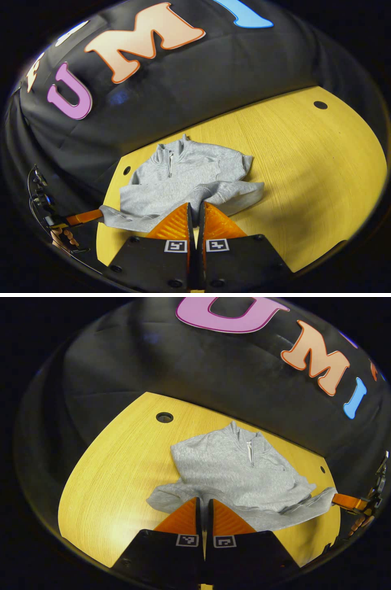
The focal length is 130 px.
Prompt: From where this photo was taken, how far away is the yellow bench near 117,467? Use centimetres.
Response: 24.1

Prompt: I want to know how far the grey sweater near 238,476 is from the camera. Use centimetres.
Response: 26.9

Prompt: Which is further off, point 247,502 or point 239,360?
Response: point 239,360

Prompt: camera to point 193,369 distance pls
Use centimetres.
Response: 37.7

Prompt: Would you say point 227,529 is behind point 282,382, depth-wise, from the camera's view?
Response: no

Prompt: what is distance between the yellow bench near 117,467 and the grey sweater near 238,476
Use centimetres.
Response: 26.5

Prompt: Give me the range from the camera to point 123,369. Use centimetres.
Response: 36.7

